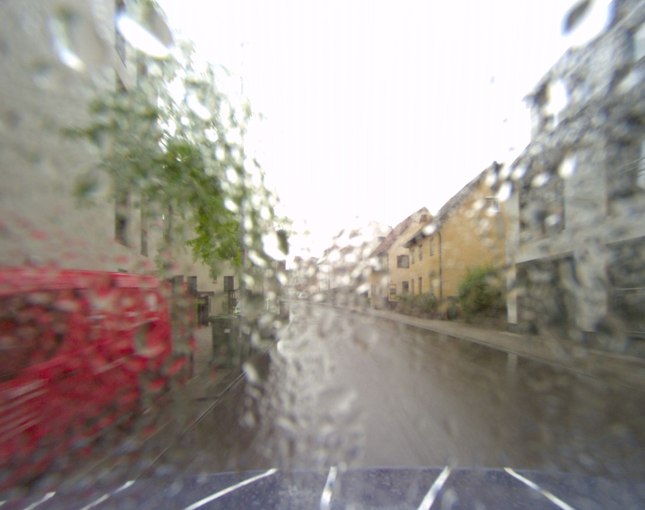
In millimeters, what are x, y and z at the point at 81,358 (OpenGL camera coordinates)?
(-2105, -915, -2972)

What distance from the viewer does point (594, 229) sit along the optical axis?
8560 millimetres

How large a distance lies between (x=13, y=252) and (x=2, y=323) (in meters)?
5.85

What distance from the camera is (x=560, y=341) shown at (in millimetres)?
10370

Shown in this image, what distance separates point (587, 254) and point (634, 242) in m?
1.42

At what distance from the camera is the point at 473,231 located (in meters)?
21.6

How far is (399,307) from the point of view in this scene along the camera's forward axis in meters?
27.0

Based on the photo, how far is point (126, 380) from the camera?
346 cm

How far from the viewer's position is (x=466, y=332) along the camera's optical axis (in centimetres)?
1387

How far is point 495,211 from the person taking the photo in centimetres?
2188

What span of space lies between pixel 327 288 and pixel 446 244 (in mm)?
43834

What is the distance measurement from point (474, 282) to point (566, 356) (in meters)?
7.36

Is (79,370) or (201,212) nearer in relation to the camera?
(79,370)

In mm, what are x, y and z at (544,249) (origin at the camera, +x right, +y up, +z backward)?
(7114, 156, -10639)

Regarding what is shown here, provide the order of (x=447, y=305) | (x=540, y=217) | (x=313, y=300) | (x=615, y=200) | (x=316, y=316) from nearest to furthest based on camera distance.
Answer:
(x=615, y=200), (x=540, y=217), (x=447, y=305), (x=316, y=316), (x=313, y=300)

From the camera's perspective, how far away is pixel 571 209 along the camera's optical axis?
31.0 feet

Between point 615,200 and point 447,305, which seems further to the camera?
point 447,305

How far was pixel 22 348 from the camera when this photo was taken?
2.78m

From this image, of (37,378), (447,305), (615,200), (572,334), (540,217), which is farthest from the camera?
(447,305)

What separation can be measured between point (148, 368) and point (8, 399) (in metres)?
1.77

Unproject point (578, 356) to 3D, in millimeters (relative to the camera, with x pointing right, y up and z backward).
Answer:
(6566, -2580, -8175)

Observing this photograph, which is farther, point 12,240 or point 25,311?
point 12,240

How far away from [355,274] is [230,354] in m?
44.9
